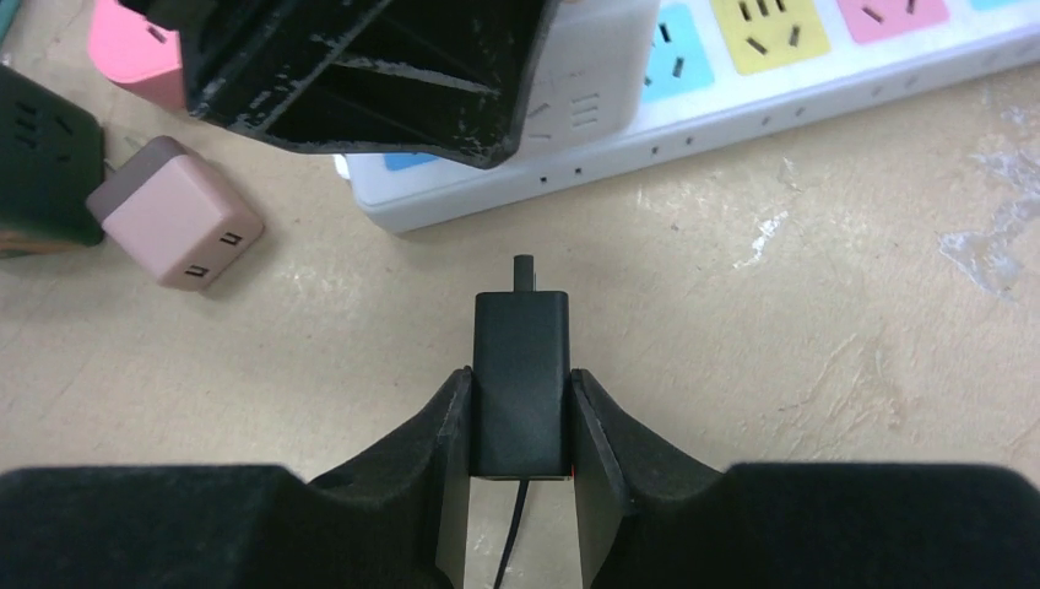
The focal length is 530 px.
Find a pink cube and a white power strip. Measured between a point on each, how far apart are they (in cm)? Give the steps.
Pink cube: at (185, 221), depth ≈ 19.3 cm
White power strip: at (687, 136), depth ≈ 18.7 cm
Difference in the image plane ≈ 18.3 cm
Depth difference = 19.3 − 18.7 = 0.6 cm
Distance = √(difference in the image plane² + depth difference²) = √(18.3² + 0.6²) = 18.3 cm
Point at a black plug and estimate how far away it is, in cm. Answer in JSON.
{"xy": [520, 369], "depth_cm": 13.6}
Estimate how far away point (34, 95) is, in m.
0.192
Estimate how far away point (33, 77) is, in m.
0.231
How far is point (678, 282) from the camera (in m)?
0.205
